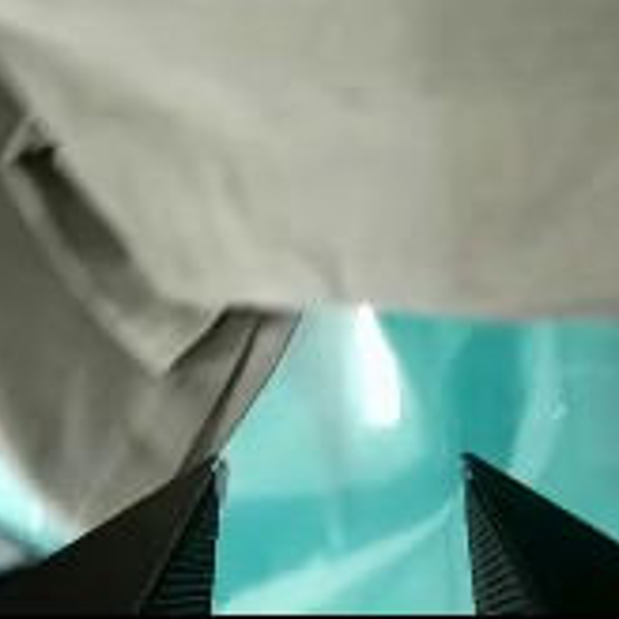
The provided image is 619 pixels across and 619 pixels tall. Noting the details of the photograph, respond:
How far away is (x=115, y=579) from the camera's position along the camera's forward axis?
11.0 cm

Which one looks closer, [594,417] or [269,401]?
[594,417]

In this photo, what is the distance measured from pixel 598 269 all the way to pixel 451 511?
0.07 m

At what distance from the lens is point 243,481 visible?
28.3 cm

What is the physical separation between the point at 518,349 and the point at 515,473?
0.03m

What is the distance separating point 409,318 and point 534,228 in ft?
0.14

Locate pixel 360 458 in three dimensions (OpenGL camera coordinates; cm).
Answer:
(1.3, -3.9, -22.5)

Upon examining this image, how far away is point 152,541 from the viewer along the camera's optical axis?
4.86 inches

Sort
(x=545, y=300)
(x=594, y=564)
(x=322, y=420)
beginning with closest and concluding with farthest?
1. (x=594, y=564)
2. (x=545, y=300)
3. (x=322, y=420)

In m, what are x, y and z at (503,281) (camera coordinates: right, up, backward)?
(0.039, 0.006, -0.174)

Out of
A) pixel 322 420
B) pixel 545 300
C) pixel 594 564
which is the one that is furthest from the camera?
pixel 322 420

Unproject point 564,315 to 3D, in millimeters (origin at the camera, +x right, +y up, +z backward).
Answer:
(48, -1, -162)

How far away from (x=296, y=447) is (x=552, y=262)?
0.368 ft

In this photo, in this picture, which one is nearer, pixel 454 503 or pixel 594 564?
pixel 594 564

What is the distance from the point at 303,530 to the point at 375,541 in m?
0.04

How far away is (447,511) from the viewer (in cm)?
20.0

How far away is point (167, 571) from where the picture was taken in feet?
0.42

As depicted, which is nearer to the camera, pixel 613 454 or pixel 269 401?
pixel 613 454

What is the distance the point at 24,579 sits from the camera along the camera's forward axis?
4.33 inches

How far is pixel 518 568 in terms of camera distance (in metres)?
0.14

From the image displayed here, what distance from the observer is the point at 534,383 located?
0.17 metres

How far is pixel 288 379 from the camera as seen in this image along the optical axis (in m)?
0.25

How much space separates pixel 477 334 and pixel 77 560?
3.87 inches
